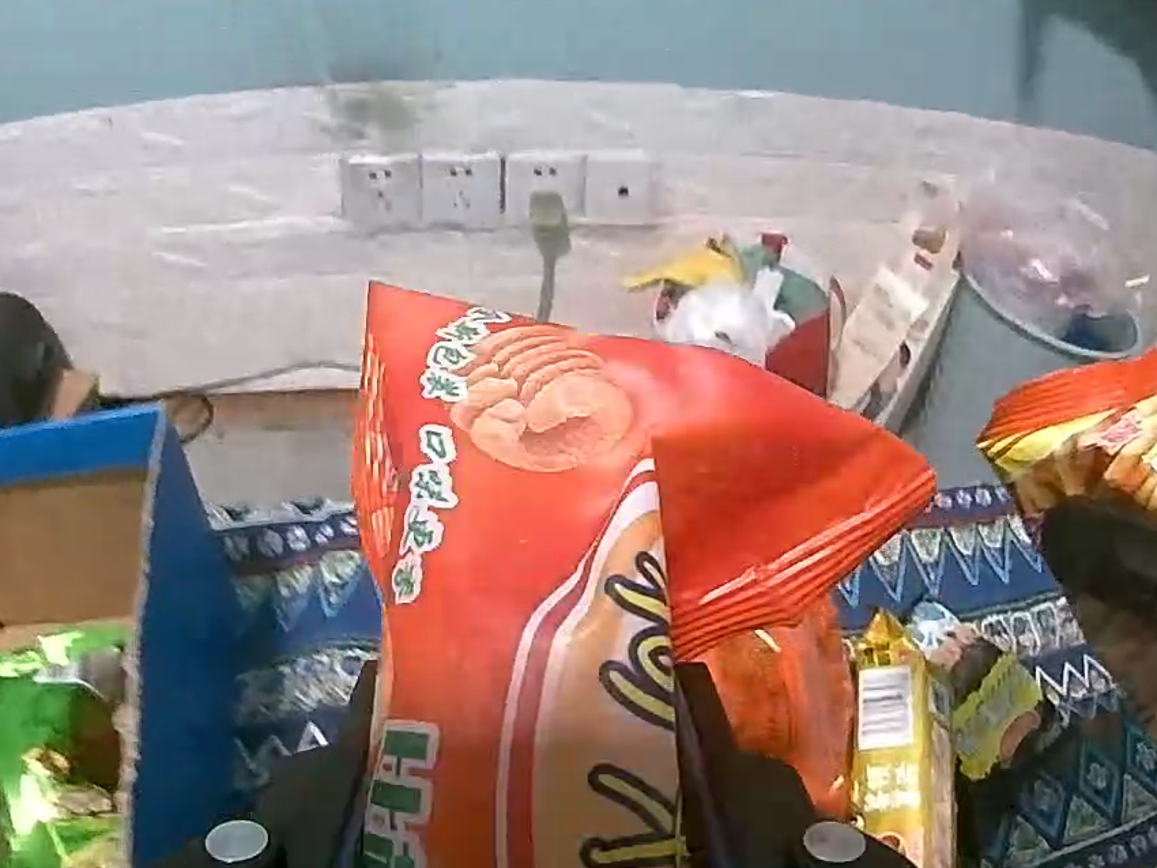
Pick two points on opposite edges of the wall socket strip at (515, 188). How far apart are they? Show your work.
Physical size ≈ 32.3 cm
Edge pixels: (340, 193), (656, 185)
Size in the image = √((656 − 340)² + (193 − 185)²) = 316 px
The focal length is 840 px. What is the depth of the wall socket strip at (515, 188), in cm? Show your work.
Distance = focal length × physical size ÷ size in the image = 840 × 32.3 ÷ 316 = 85.9 cm
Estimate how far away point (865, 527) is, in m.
0.114
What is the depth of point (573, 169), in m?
0.808
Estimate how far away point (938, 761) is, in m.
0.245
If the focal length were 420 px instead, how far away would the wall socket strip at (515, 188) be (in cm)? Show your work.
Distance = focal length × physical size ÷ size in the image = 420 × 32.3 ÷ 316 = 42.9 cm
